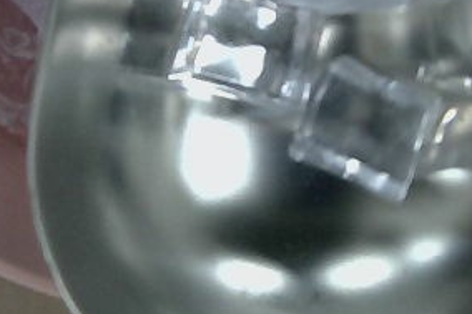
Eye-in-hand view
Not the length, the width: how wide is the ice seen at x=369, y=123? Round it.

I'd estimate 1 inch.

